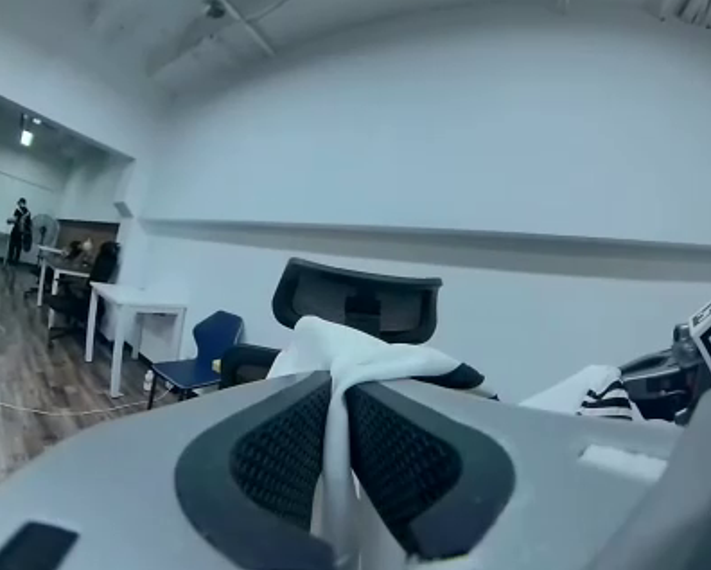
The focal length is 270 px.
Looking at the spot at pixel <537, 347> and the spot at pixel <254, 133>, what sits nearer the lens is the spot at pixel <537, 347>.
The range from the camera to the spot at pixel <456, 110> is 1.2 m.
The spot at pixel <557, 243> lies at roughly 1.1 m from the camera.
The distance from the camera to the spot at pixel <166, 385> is 2.1 m.
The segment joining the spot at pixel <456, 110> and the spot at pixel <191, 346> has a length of 2.6 m.
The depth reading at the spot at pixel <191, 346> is 2.1 m.
